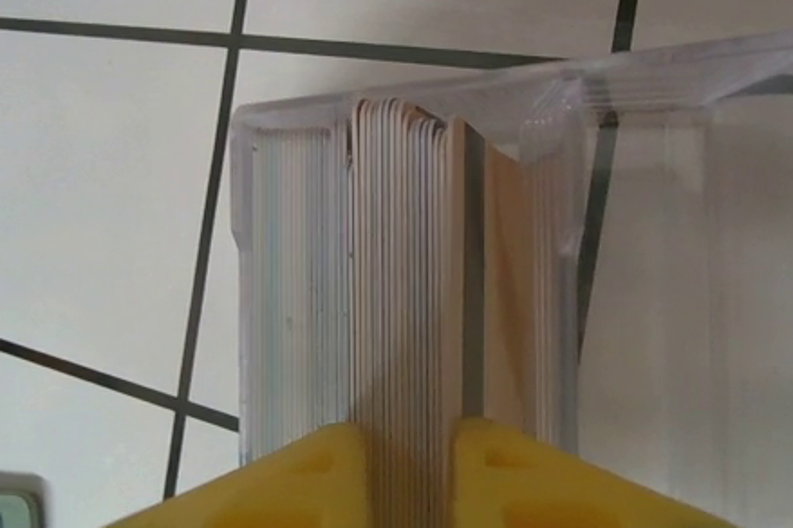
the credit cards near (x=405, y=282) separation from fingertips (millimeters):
24
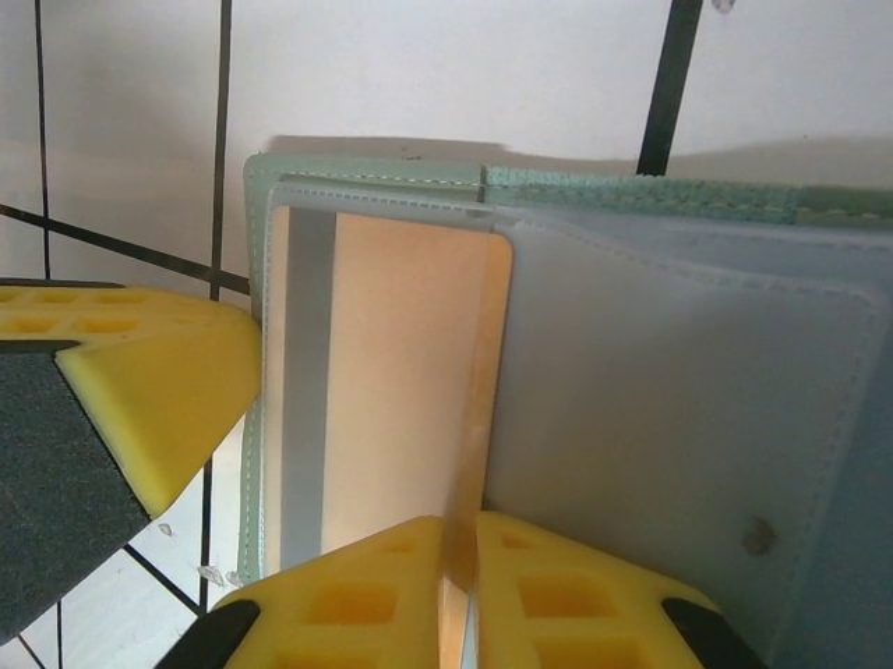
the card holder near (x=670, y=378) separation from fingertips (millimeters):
45
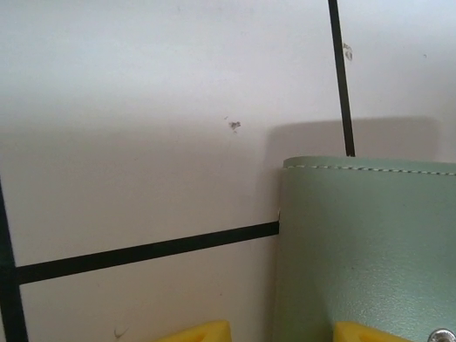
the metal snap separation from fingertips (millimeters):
47
